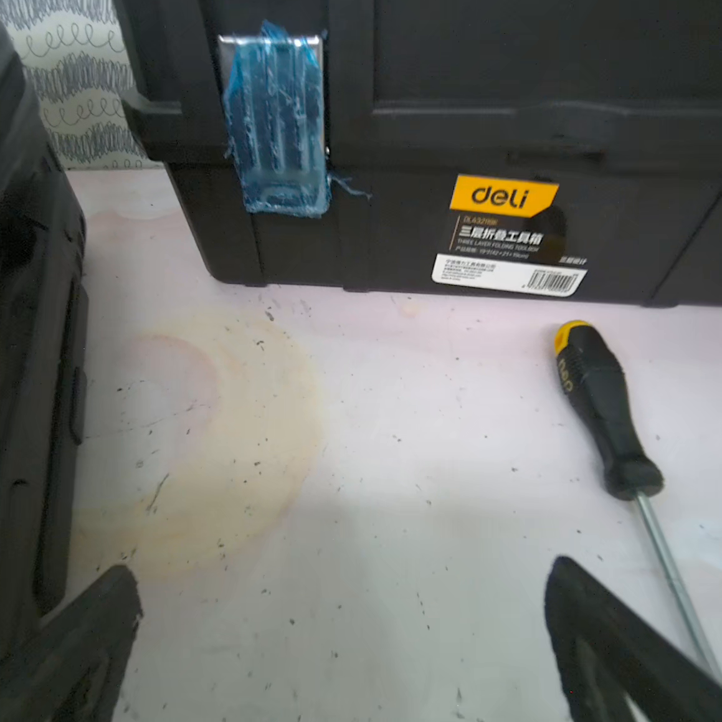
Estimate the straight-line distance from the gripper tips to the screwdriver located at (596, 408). approximately 0.162 metres
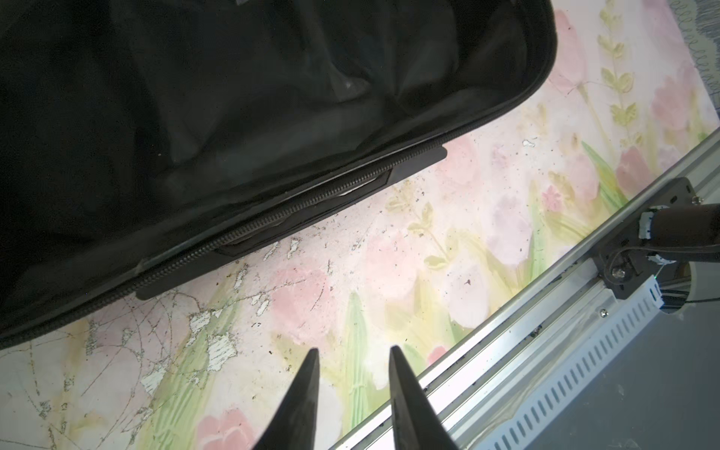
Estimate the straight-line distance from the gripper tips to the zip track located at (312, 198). approximately 0.080 metres
